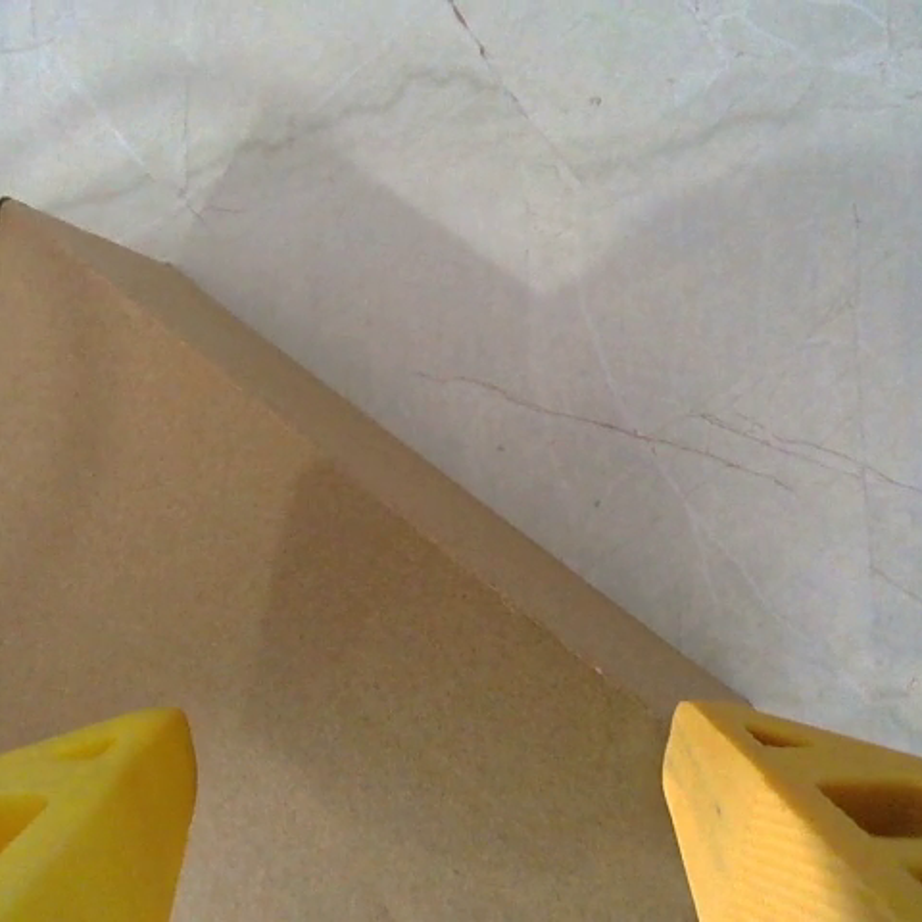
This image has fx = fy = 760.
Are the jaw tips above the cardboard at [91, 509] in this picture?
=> no
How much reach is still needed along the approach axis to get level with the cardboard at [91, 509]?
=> 3.3 centimetres
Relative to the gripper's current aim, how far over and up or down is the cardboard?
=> 5.2 centimetres to the left and 1.5 centimetres up
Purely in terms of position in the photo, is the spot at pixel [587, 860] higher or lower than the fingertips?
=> lower
